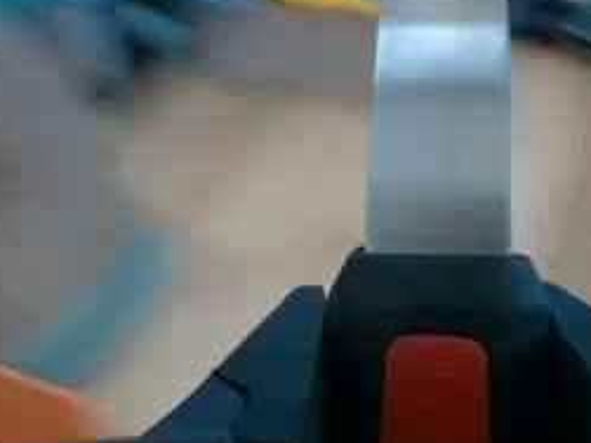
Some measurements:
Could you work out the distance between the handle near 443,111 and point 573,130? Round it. ~50 centimetres
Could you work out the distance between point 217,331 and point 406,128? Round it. ~34 centimetres
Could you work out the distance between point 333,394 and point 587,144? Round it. ~50 centimetres
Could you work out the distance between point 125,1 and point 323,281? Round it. ~34 centimetres
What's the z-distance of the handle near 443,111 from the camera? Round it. ~10 centimetres
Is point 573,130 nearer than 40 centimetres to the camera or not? No
